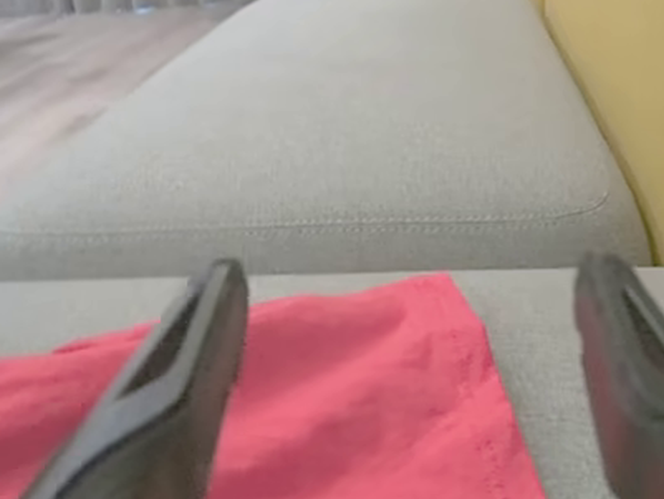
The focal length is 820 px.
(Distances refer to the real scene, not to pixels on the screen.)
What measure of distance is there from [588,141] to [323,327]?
0.470 meters

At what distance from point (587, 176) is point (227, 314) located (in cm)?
59.9

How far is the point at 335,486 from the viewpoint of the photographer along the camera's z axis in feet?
0.934

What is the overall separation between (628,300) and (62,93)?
8.542ft

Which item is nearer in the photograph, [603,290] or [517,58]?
[603,290]

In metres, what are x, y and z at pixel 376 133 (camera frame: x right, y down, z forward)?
(0.040, -0.102, 0.715)

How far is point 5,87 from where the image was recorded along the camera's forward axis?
2.655 metres

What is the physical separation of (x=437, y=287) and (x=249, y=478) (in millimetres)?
146

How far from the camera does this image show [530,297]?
1.350 feet

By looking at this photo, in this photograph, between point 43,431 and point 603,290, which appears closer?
point 603,290

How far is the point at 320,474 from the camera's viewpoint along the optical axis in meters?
0.287

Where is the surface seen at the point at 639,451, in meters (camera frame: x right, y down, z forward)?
(0.031, 0.020, 0.081)

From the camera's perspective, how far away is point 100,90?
2472 mm

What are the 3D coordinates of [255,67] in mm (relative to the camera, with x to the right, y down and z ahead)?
(-87, -211, 946)

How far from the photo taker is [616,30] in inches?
30.90

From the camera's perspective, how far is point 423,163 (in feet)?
2.178

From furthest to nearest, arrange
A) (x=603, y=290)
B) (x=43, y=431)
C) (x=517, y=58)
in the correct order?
1. (x=517, y=58)
2. (x=43, y=431)
3. (x=603, y=290)

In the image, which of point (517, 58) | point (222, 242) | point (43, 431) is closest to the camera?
point (43, 431)

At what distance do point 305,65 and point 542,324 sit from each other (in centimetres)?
62.2

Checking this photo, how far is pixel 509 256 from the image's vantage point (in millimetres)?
607

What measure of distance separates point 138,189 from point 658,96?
42.9cm

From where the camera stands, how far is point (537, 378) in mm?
336

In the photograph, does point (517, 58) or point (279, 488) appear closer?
point (279, 488)
